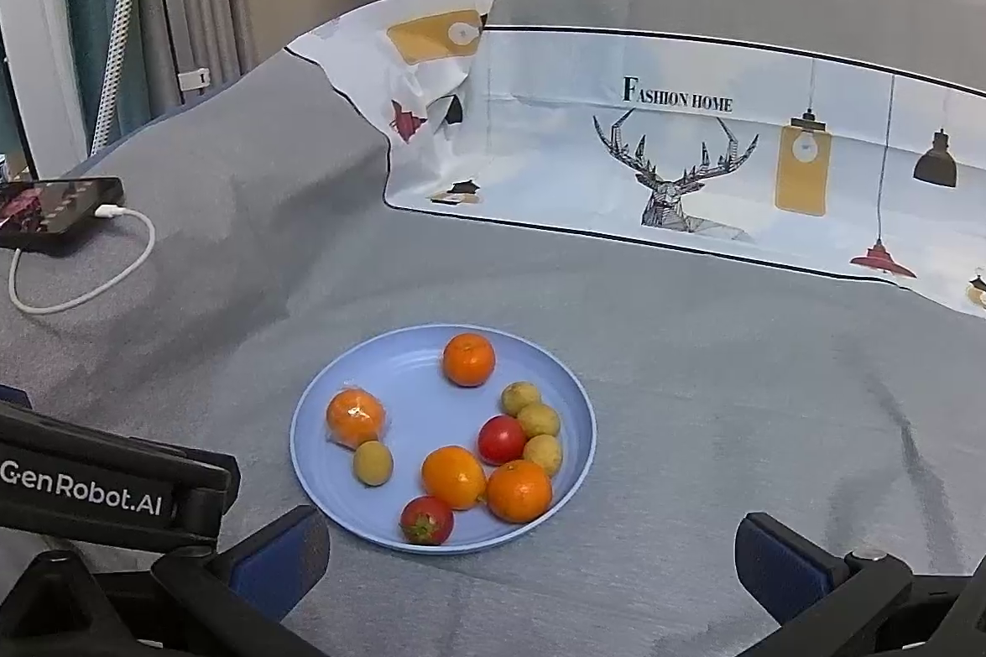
Q1. Find the true width of the blue plate. Report lengths in millimeters. Return JSON.
A1. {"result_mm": 197}

Q2. How much distance separates the camera from the tomato near column 429, row 521? Report lengths in millimeters. Return JSON.
A2. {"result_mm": 337}

Q3. i need the depth for the blue plate
Report lengths in millimeters. Return JSON.
A3. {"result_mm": 460}

